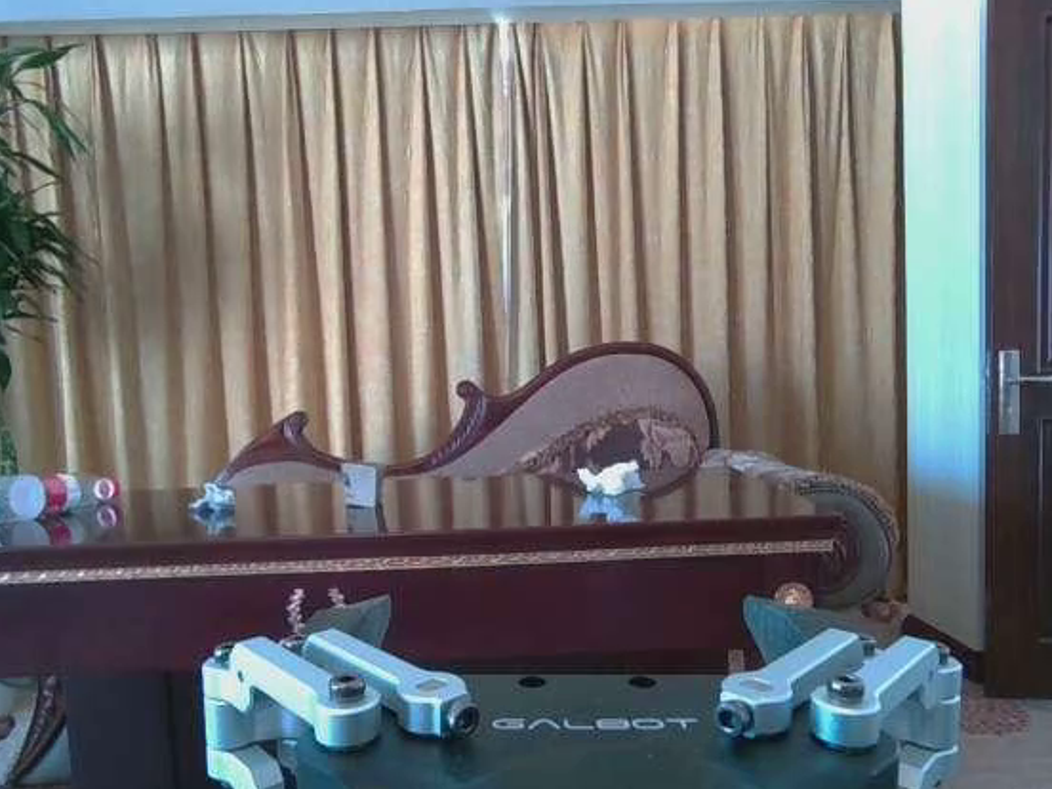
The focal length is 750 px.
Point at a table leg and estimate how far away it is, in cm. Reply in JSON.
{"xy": [119, 715], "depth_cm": 124.8}
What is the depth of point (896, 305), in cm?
295.6
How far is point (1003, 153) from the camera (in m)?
2.021
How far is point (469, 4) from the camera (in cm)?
260.4
